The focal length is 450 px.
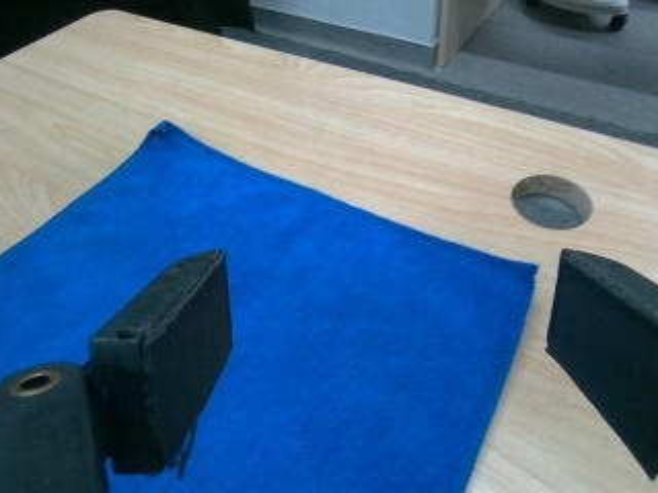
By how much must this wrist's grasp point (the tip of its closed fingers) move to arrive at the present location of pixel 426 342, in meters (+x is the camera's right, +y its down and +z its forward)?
(0.035, 0.042, 0.113)

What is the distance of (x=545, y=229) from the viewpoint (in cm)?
26.5

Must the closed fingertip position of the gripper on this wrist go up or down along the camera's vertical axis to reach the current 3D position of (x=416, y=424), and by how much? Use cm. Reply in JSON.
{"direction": "down", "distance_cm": 7.4}

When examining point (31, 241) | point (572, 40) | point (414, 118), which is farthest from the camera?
point (572, 40)

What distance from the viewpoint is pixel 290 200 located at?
30.0 centimetres

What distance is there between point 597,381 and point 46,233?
327mm

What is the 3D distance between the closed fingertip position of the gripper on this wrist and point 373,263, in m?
0.15

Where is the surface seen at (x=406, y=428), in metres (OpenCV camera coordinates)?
(0.035, 0.082, 0.200)

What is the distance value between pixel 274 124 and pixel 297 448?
24.9 cm

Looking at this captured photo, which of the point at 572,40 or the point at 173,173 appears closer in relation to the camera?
the point at 173,173

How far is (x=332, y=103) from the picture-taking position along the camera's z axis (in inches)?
14.67

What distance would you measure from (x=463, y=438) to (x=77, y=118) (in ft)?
1.29

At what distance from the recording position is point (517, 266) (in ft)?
0.80

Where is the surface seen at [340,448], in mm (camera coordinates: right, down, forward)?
(5, 90, 197)

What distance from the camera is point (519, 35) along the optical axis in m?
1.54

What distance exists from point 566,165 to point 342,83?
19.8cm

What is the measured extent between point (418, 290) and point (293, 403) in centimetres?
8.9

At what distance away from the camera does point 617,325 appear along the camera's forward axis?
7.4cm

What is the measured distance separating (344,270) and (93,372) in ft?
0.65

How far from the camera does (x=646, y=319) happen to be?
67 millimetres

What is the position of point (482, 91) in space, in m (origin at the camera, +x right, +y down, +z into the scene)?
(0.474, -0.480, 1.354)

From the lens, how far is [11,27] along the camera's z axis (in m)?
1.06

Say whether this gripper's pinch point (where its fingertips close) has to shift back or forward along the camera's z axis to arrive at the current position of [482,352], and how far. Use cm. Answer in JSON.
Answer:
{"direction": "forward", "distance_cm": 10.5}

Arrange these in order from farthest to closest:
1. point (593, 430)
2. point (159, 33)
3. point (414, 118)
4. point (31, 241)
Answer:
point (159, 33) → point (414, 118) → point (31, 241) → point (593, 430)

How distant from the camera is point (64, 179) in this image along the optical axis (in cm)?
34.2

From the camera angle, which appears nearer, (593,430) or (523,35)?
(593,430)

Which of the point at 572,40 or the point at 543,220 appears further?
the point at 572,40
